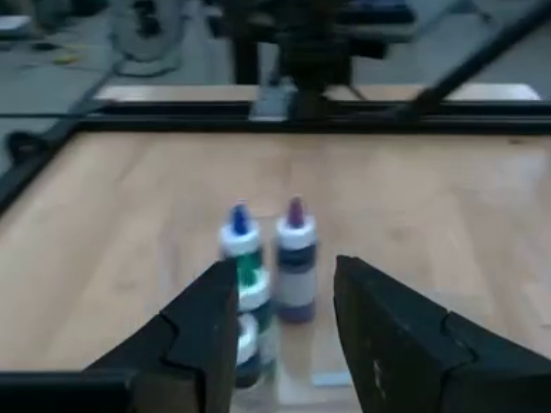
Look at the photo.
Query: Determine the physical width of the small bottle at 298,236. (Unit: m) Roughly is fine. Tell me briefly.
Result: About 0.03 metres across.
